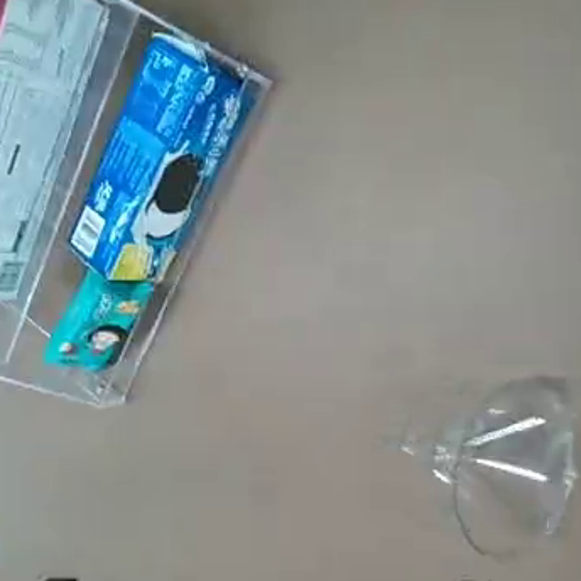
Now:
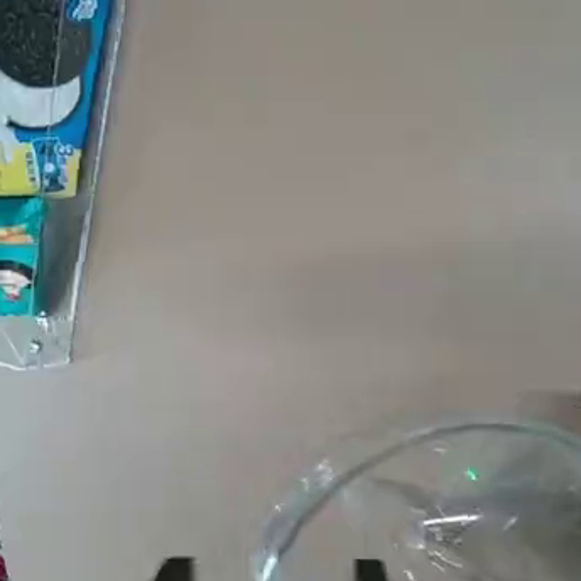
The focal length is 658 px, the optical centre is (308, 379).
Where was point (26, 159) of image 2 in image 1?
[146, 257]
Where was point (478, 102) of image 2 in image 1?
[482, 252]
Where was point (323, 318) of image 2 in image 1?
[385, 353]
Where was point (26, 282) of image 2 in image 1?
[114, 341]
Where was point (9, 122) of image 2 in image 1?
[147, 234]
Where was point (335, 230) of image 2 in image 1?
[396, 307]
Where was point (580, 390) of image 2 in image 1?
[533, 376]
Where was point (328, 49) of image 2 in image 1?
[395, 218]
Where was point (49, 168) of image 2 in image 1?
[156, 262]
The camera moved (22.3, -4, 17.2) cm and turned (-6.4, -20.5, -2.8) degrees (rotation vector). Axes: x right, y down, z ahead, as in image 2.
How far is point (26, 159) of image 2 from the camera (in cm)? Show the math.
Same point in image 1: (146, 257)
Lens distortion: small
With the camera's turn undone = (146, 257) rotated by (6.4, 20.5, 2.8) degrees = (392, 180)
Shift in x = 392 − 26 = 366 px
Pixels from centre = 392 − 308 = 84 px
Depth = (focal length × move right − pixels from centre × move ahead) ÷ shift = (658 × 22.3 − 84 × 17.2) ÷ 366 = (14673.4 − 1444.8) ÷ 366 = 13228.6 ÷ 366 = 36.1 cm
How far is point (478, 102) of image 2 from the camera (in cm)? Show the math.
Same point in image 1: (482, 252)
Lens distortion: small
With the camera's turn undone = (482, 252) rotated by (6.4, 20.5, 2.8) degrees = (796, 158)
Shift in x = 796 − 478 = 318 px
Pixels from centre = 796 − 308 = 488 px
Depth = (focal length × move right − pixels from centre × move ahead) ÷ shift = (658 × 22.3 − 488 × 17.2) ÷ 318 = (14673.4 − 8393.6) ÷ 318 = 6279.8 ÷ 318 = 19.7 cm
